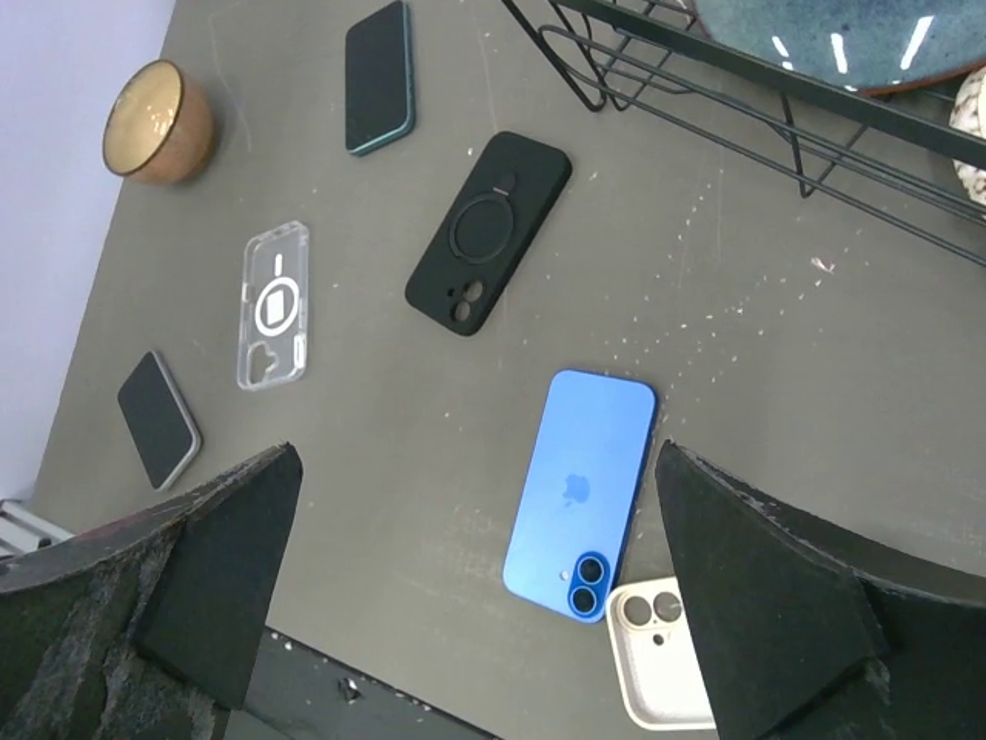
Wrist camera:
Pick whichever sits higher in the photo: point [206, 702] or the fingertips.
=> the fingertips
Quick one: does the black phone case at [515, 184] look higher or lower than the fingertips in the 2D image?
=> higher
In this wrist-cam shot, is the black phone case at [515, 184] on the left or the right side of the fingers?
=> right
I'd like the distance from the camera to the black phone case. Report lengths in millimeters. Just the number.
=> 439
